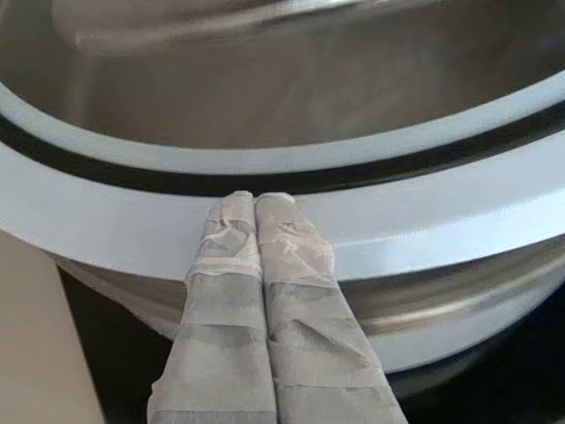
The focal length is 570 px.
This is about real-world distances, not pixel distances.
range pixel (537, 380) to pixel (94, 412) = 23.0 centimeters
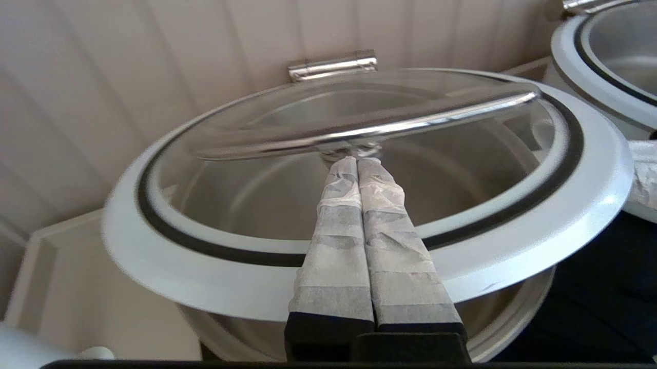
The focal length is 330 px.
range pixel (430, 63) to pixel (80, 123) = 49.0 centimeters
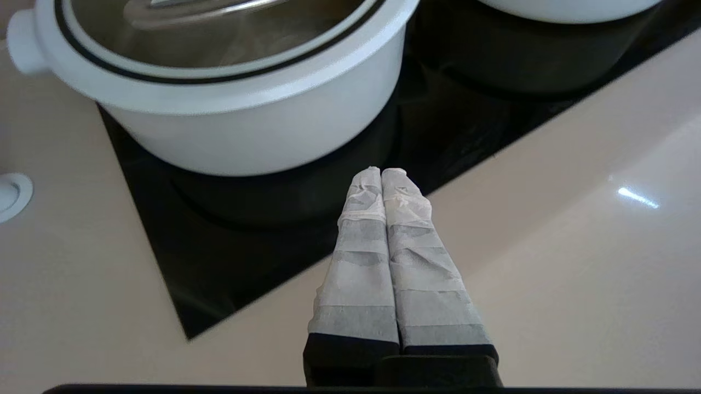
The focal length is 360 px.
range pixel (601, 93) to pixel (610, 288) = 23.0 centimeters
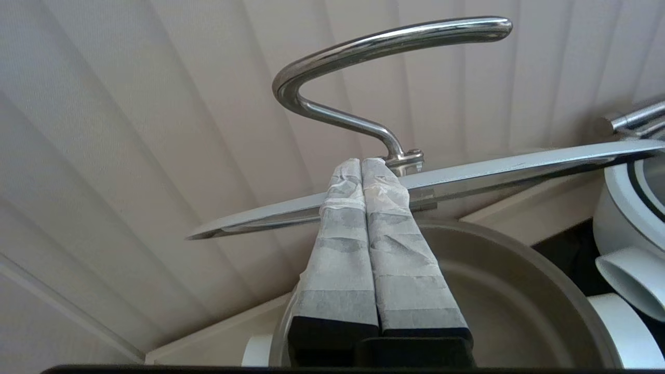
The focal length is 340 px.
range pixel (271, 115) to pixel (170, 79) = 9.8 centimeters
